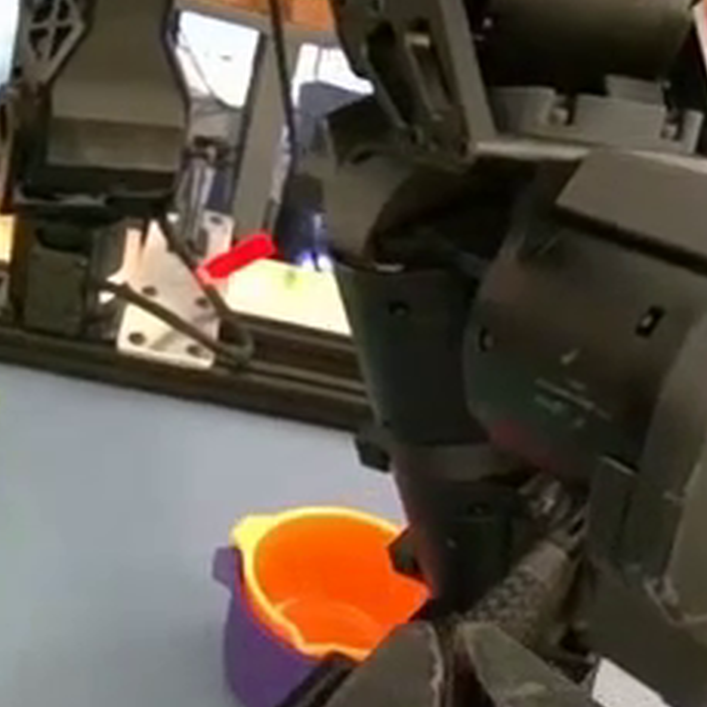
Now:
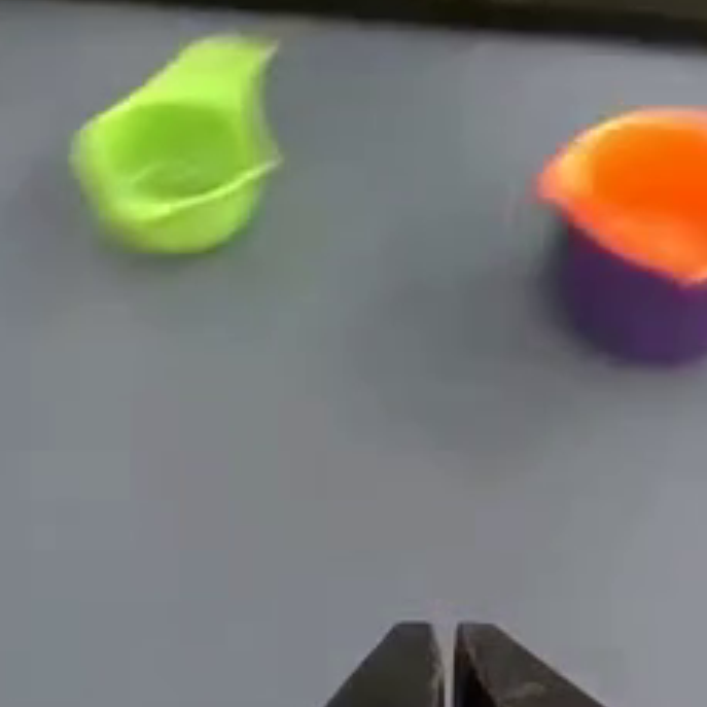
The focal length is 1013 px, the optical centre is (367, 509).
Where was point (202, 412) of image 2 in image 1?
out of view
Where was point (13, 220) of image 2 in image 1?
out of view
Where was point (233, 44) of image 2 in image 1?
out of view
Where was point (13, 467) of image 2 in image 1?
out of view
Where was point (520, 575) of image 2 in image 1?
out of view
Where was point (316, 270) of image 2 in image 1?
out of view
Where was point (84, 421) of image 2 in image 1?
out of view
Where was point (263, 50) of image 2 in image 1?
out of view
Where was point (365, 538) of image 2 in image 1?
out of view
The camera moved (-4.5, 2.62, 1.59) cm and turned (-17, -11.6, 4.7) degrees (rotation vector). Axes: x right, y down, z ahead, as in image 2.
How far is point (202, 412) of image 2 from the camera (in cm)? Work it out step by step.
In image 1: out of view, so can't triangulate
Depth ≈ 35.0 cm
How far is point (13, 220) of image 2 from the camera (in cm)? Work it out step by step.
In image 1: out of view, so can't triangulate
Depth ≈ 39.7 cm
